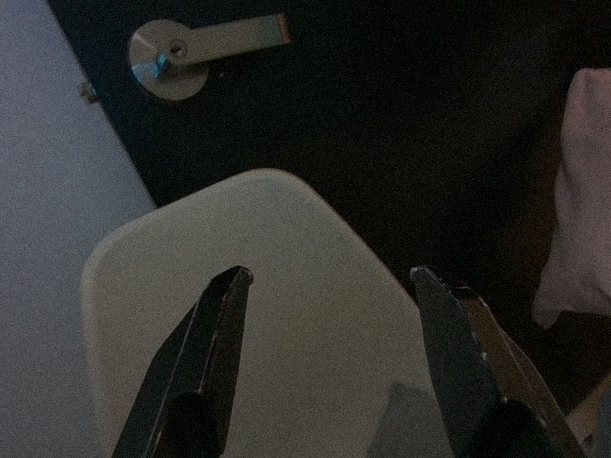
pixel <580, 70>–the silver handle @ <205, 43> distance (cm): 56
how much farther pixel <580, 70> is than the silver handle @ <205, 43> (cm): 27
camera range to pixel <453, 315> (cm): 8
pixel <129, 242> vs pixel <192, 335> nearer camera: pixel <192, 335>
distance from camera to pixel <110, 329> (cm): 28
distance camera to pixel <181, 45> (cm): 29
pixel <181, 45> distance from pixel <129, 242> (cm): 16
